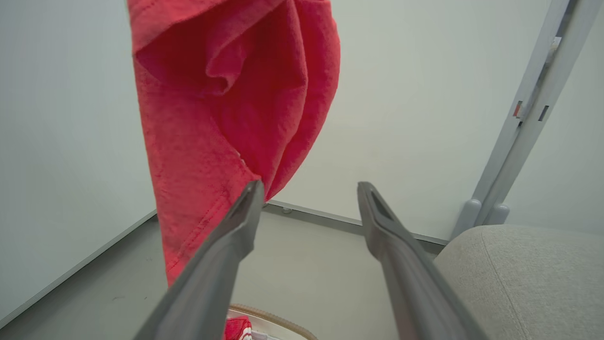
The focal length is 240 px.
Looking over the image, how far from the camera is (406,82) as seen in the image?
591 mm

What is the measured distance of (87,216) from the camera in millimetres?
592

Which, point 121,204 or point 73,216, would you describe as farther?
point 121,204

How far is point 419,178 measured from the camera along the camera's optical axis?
669mm

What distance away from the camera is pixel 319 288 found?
654 millimetres

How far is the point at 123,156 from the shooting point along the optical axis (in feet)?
2.205

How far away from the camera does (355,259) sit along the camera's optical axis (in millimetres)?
757

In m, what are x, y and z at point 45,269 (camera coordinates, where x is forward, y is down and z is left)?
(0.504, 0.235, 0.612)

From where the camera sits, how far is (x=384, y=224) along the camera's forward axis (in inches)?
3.13

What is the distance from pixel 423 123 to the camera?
0.612 m

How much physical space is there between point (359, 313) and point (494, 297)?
39.0cm

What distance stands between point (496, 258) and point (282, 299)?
20.01 inches

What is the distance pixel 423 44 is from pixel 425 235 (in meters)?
0.547

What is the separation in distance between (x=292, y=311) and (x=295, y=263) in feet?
0.544

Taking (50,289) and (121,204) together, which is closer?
(50,289)

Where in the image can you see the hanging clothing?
(226, 92)

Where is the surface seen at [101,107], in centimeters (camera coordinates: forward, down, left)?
(59.6, -16.2, 51.7)
